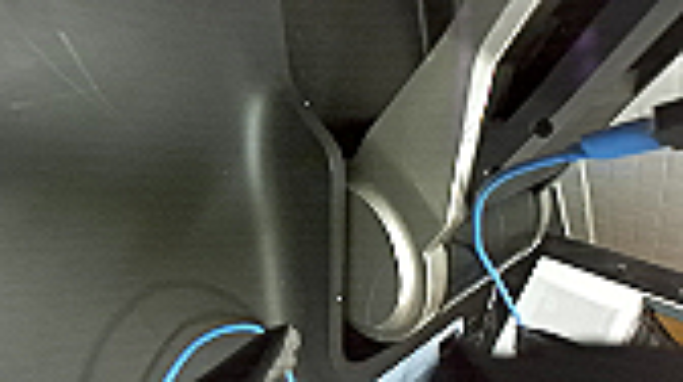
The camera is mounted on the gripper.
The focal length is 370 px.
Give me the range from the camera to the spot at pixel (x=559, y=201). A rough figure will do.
Around 63 inches.
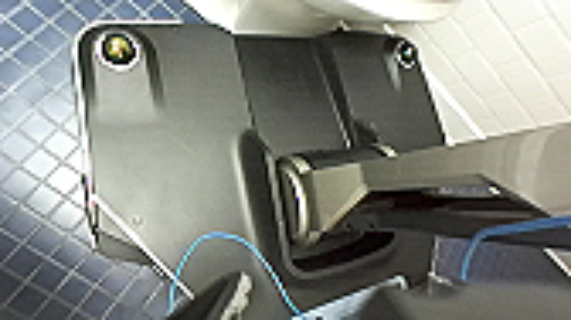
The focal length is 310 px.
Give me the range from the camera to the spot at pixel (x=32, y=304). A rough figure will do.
Around 22 inches.
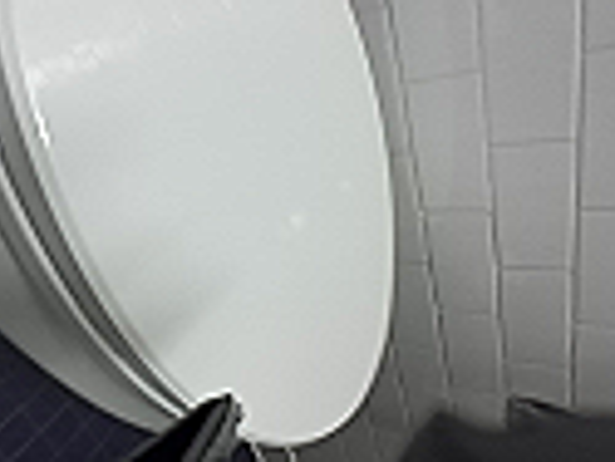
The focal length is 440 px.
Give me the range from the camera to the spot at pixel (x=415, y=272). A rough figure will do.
Around 23 inches.
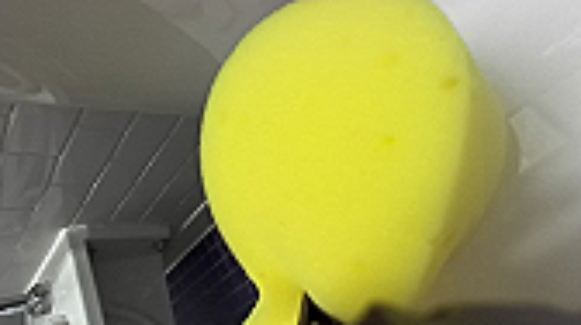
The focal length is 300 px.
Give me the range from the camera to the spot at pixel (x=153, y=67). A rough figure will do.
Around 11 inches.
